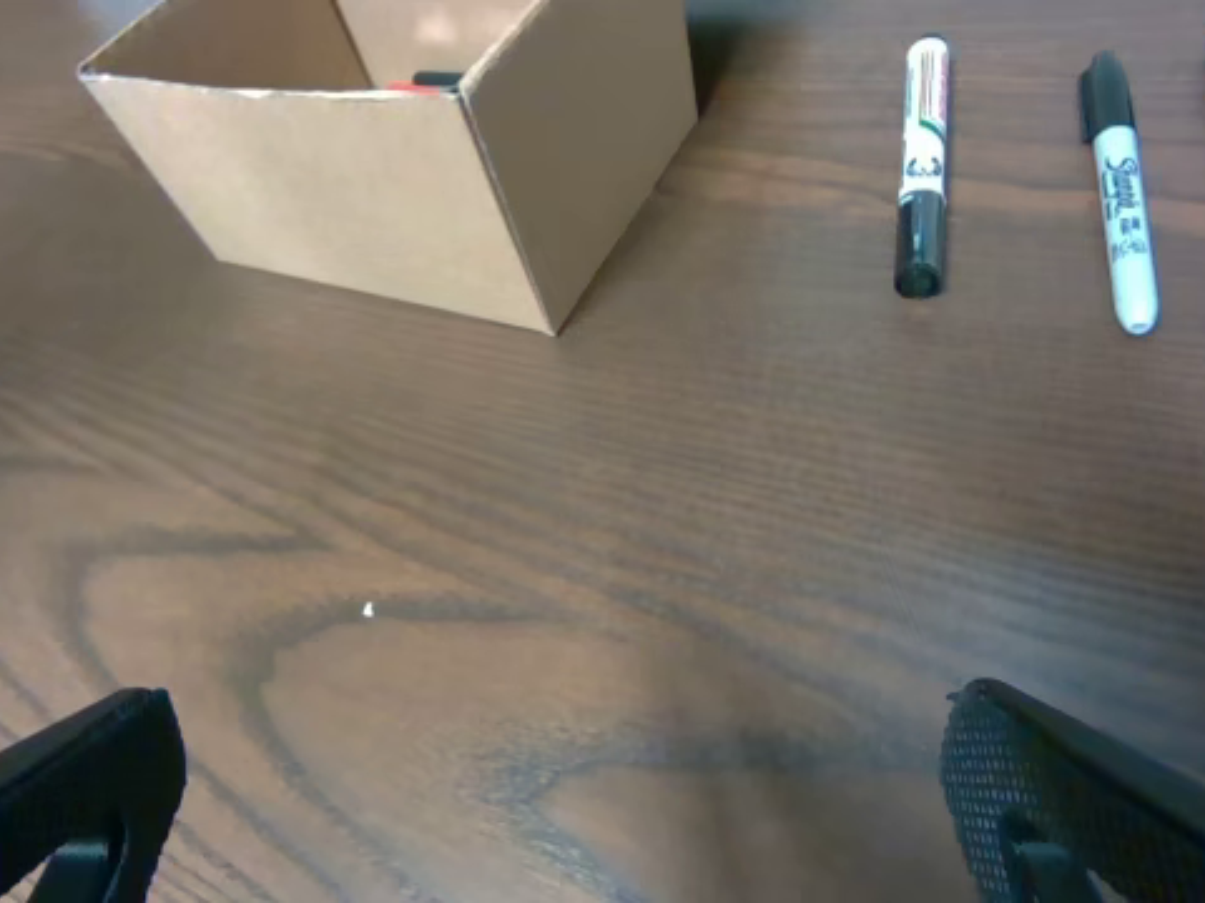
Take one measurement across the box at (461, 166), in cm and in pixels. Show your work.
Actual size ≈ 21.2 cm
Edges: (149, 166), (664, 166)
Apparent size = 664 − 149 = 515 px
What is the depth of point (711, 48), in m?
0.39
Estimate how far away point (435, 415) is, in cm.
29.1
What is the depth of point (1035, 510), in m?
0.21
